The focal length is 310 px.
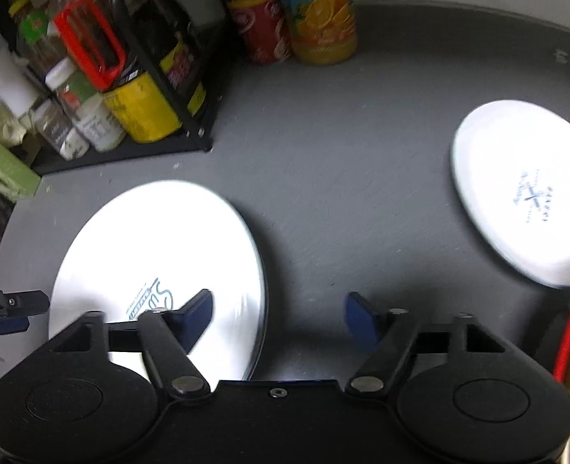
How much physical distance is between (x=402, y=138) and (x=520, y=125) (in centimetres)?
11.9

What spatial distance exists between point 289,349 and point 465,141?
20.5 cm

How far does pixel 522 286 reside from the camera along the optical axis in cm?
17.1

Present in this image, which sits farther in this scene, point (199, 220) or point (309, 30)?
point (309, 30)

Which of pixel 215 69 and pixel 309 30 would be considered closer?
pixel 309 30

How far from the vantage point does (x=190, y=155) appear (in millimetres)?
299

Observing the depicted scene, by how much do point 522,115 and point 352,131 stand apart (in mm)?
170

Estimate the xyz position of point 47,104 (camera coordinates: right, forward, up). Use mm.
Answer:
(-311, 278, 163)

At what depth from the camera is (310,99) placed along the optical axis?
29.5cm

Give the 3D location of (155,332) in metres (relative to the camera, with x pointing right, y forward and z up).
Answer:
(-0.037, 0.077, -0.029)

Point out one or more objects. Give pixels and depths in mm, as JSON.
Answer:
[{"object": "orange juice bottle", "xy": [319, 5], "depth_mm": 240}, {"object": "smaller white plate", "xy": [523, 194], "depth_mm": 191}, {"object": "large plate", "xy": [155, 255], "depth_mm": 209}]

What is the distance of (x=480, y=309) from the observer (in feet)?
0.572

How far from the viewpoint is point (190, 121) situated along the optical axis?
10.09 inches

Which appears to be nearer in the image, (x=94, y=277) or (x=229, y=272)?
(x=229, y=272)

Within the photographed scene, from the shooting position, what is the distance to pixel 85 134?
0.299 metres

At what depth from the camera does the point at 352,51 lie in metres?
0.307

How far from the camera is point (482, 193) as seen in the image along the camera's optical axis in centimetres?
19.5

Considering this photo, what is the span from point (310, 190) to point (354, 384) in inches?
7.95
